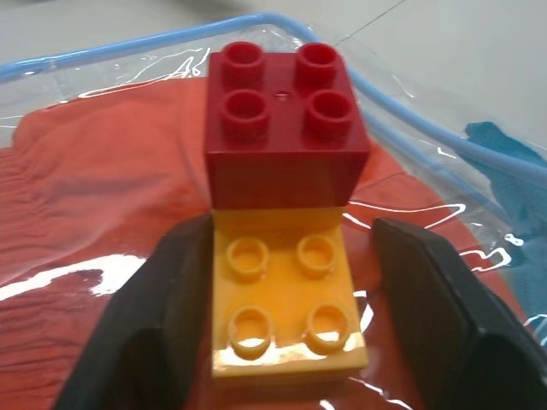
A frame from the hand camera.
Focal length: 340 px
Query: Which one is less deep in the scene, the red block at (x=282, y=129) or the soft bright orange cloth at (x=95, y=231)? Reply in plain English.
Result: Looks like the red block.
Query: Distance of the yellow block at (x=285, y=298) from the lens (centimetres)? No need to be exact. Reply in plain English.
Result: Around 8 cm.
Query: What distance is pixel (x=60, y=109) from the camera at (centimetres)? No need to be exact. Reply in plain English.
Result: I'd say 12 cm.
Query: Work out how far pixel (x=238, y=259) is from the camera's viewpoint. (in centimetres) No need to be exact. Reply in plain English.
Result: Looks like 8 cm.
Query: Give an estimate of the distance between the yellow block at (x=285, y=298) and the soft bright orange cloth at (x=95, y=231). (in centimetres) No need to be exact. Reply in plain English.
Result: 6 cm or so.
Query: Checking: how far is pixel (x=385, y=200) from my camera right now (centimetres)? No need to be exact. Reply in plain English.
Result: Close to 11 cm.
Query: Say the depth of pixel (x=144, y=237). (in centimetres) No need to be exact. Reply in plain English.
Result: I'd estimate 10 cm.
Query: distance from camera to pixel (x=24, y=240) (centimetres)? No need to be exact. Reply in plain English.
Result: 9 cm or so.
